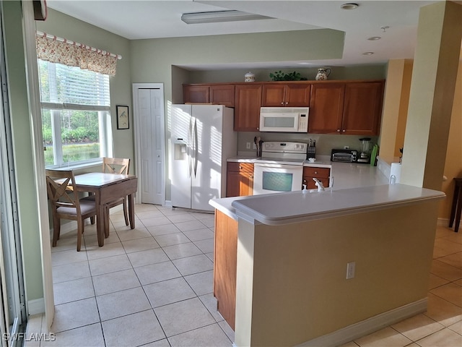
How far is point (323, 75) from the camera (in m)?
4.586
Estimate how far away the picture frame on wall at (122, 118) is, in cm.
487.5
